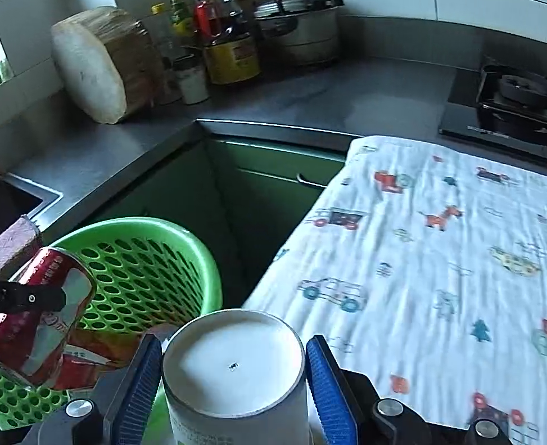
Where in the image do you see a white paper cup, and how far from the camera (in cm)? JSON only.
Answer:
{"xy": [241, 402], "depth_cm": 9.5}

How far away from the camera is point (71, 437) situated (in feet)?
0.178

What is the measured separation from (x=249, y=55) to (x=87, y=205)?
0.490 m

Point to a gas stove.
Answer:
(519, 98)

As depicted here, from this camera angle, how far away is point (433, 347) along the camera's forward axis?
202 mm

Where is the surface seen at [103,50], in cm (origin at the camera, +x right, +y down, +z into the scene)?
(-31.9, -34.8, 56.0)

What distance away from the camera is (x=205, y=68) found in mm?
744

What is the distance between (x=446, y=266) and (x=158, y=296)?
322 millimetres

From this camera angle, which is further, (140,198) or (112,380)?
(140,198)

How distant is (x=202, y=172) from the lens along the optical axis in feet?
2.293

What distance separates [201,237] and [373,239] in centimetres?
50.8

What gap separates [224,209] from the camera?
2.552 ft

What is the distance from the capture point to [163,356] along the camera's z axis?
0.108 m

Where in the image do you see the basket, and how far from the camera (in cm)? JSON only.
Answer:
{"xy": [143, 267], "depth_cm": 37.7}

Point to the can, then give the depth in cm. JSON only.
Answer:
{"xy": [36, 323], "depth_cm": 19.3}

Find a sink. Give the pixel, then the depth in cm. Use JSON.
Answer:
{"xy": [8, 205], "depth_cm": 67.5}

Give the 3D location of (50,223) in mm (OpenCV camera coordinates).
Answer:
(-332, -6, 442)

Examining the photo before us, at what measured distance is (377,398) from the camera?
0.079m

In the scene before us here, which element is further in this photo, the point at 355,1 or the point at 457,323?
the point at 355,1

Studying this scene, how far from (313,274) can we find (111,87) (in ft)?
2.012

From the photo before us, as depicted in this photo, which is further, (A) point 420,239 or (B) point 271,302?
(A) point 420,239

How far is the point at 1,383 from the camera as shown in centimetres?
23.3
